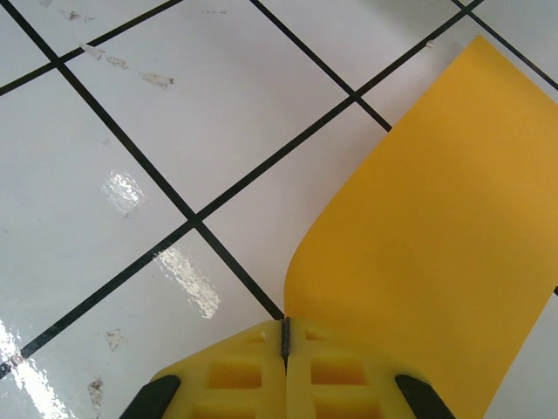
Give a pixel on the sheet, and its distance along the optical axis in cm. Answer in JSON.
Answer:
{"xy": [427, 227], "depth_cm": 14.2}

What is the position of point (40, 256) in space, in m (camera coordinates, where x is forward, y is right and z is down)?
(0.130, -0.091, 0.016)

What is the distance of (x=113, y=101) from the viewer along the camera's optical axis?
0.506ft

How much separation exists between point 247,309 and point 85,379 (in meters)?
0.06

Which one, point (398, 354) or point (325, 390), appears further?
point (398, 354)

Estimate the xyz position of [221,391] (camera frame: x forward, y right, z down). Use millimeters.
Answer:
(59, -10, 31)

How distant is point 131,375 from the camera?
0.12 meters

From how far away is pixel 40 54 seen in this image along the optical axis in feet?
0.52

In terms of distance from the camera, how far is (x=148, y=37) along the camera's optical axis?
168mm

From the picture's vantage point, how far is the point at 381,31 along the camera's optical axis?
0.617 feet

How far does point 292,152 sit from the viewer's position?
0.517 ft

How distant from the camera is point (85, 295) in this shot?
127 mm

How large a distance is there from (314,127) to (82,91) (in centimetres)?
10.7

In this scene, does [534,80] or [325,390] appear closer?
[325,390]

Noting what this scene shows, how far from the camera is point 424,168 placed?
15.2 centimetres

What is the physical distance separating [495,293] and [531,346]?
3.0 centimetres

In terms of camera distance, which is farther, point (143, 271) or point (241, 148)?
point (241, 148)

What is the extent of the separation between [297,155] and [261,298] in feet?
0.21
